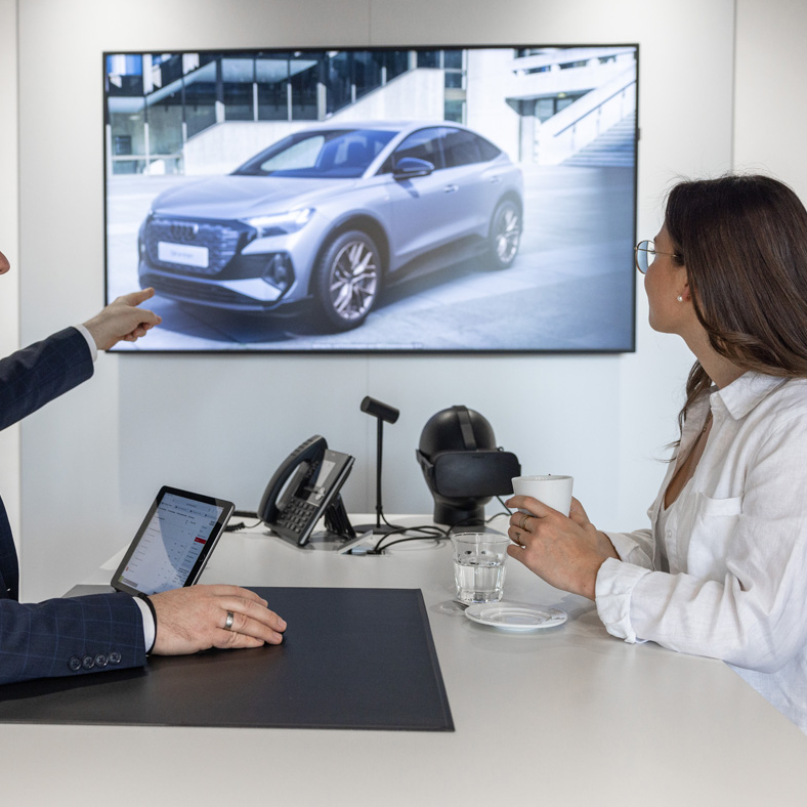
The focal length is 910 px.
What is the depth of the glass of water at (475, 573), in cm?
157.9
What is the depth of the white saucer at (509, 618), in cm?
146.9
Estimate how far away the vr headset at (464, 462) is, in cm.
224.8
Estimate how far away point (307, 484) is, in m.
2.277
